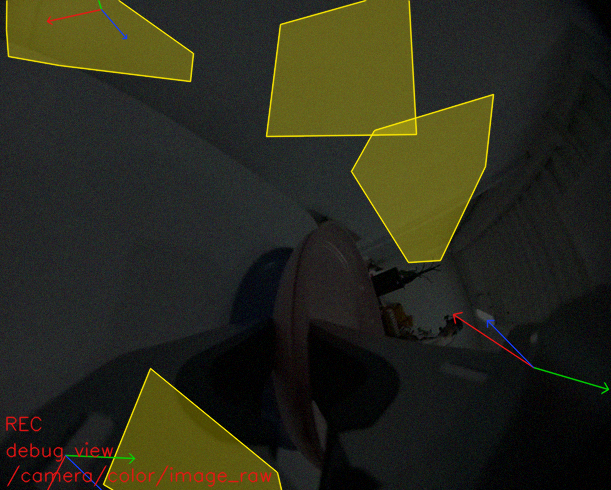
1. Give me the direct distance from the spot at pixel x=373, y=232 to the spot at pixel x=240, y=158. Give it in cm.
Roughly 104.0 cm.
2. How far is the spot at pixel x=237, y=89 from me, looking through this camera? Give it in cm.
Roughly 25.4 cm.
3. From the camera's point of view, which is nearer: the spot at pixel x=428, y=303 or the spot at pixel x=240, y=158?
The spot at pixel x=240, y=158.
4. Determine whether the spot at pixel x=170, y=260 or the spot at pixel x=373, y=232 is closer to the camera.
The spot at pixel x=170, y=260.
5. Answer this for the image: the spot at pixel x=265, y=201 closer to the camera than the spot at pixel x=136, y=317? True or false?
False.
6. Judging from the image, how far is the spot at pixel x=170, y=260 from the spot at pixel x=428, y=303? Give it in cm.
Roughly 552.7 cm.
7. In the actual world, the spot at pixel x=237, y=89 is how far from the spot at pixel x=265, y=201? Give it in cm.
Roughly 25.2 cm.
